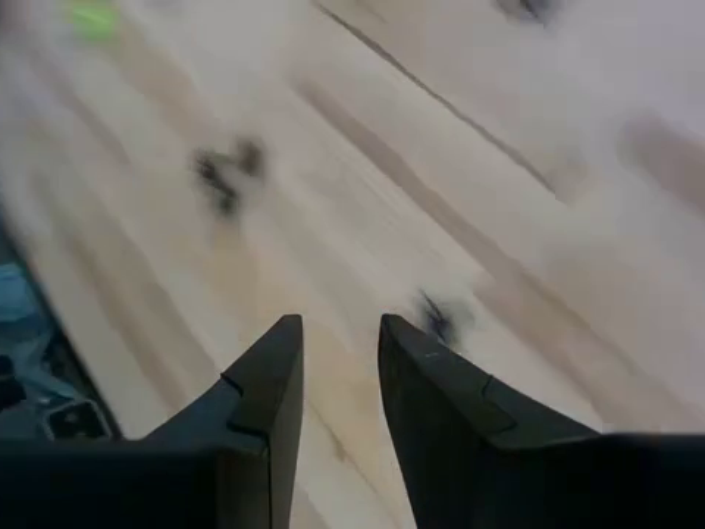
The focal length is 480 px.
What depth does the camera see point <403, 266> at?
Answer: 9.8 in
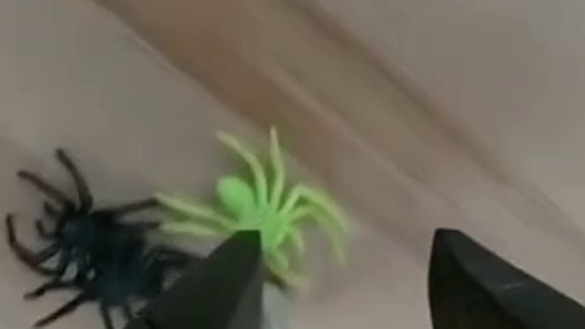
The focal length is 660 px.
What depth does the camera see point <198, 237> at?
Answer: 5.0 in
